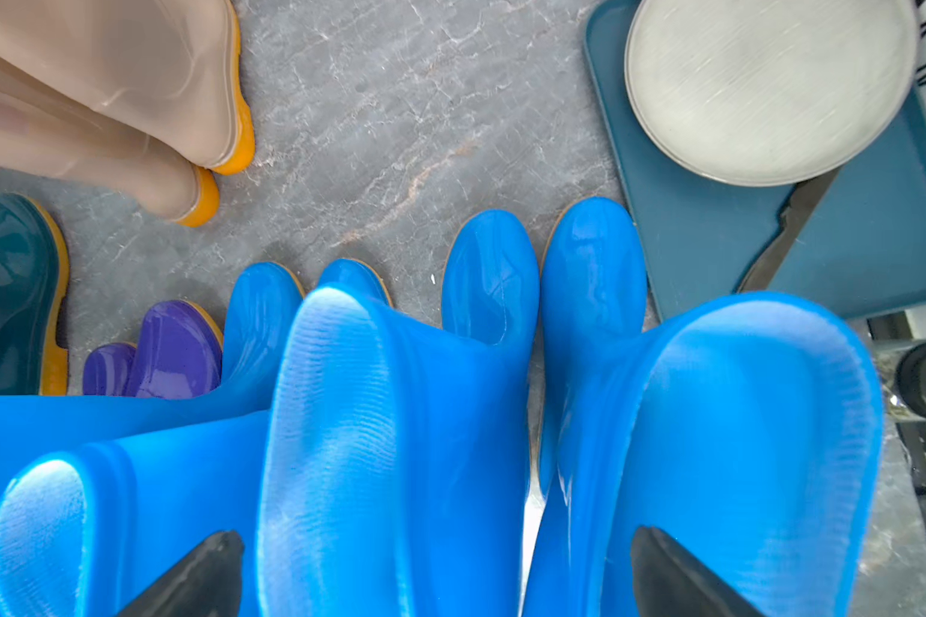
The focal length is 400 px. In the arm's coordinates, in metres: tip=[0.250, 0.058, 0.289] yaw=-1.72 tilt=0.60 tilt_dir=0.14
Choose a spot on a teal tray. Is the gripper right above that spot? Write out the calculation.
Teal tray: at (884, 250)
Spot straight below the gripper: (496, 414)
Offset right in the image ≈ 0.304 m
Offset up in the image ≈ 0.130 m
Image right, in the arm's axes = (cos(yaw), sin(yaw)) = (cos(-1.72), sin(-1.72)) = (-0.149, -0.989)
Image up, in the arm's axes = (-sin(yaw), cos(yaw)) = (0.989, -0.149)
Move = offset right × image right + offset up × image up = 0.304 × (-0.149, -0.989) + 0.130 × (0.989, -0.149) = (0.083, -0.320) m
New position = tip + move = (0.250, 0.058) + (0.083, -0.320) = (0.333, -0.262) m
Distance to move = √(0.083² + (-0.320)²) = 0.331 m
Lined up (within 0.02 m)? 0.331 ≥ 0.02, so no
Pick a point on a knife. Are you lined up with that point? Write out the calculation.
Knife: at (807, 192)
Spot straight below the gripper: (496, 414)
Offset right in the image ≈ 0.255 m
Offset up in the image ≈ 0.176 m
Image right, in the arm's axes = (cos(yaw), sin(yaw)) = (cos(-1.72), sin(-1.72)) = (-0.149, -0.989)
Image up, in the arm's axes = (-sin(yaw), cos(yaw)) = (0.989, -0.149)
Move = offset right × image right + offset up × image up = 0.255 × (-0.149, -0.989) + 0.176 × (0.989, -0.149) = (0.136, -0.278) m
New position = tip + move = (0.250, 0.058) + (0.136, -0.278) = (0.386, -0.220) m
Distance to move = √(0.136² + (-0.278)²) = 0.309 m
Lined up (within 0.02 m)? 0.309 ≥ 0.02, so no
